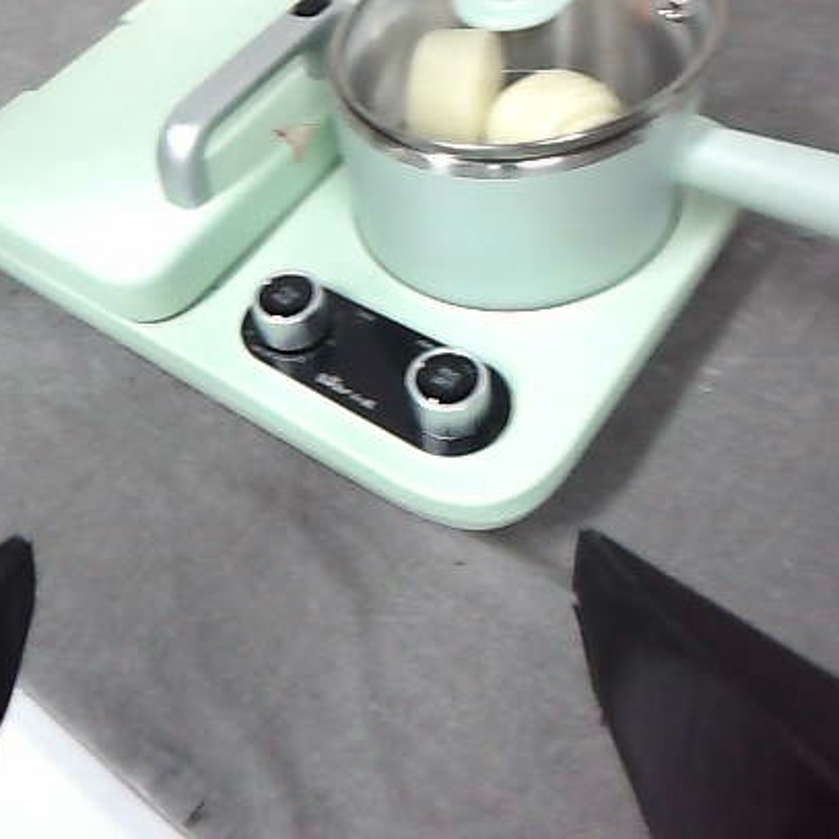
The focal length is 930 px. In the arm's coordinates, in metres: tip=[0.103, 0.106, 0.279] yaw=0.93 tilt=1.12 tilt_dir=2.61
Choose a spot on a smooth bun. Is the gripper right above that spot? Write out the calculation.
Smooth bun: pixel (454, 81)
Spot straight below the gripper: below the image
Gap right in the image: about 0.039 m
Gap up in the image: about 0.304 m
Image right, in the arm's axes = (cos(yaw), sin(yaw)) = (cos(0.93), sin(0.93)) = (0.598, 0.802)
Image up, in the arm's axes = (-sin(yaw), cos(yaw)) = (-0.802, 0.598)
Move = gap right * image right + gap up * image up = 0.039 * (0.598, 0.802) + 0.304 * (-0.802, 0.598) = (-0.220, 0.213) m
Target = tip + move = (0.103, 0.106) + (-0.220, 0.213) = (-0.117, 0.319) m
Distance to move = sqrt((-0.220)^2 + 0.213^2) = 0.306 m
Lined up (within 0.02 m)? 0.306 >= 0.02, so no
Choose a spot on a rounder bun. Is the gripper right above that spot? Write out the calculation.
Rounder bun: pixel (555, 108)
Spot straight below the gripper: below the image
Gap right in the image: about 0.078 m
Gap up in the image: about 0.275 m
Image right, in the arm's axes = (cos(yaw), sin(yaw)) = (cos(0.93), sin(0.93)) = (0.598, 0.802)
Image up, in the arm's axes = (-sin(yaw), cos(yaw)) = (-0.802, 0.598)
Move = gap right * image right + gap up * image up = 0.078 * (0.598, 0.802) + 0.275 * (-0.802, 0.598) = (-0.174, 0.227) m
Target = tip + move = (0.103, 0.106) + (-0.174, 0.227) = (-0.071, 0.333) m
Distance to move = sqrt((-0.174)^2 + 0.227^2) = 0.286 m
Lined up (within 0.02 m)? 0.286 >= 0.02, so no
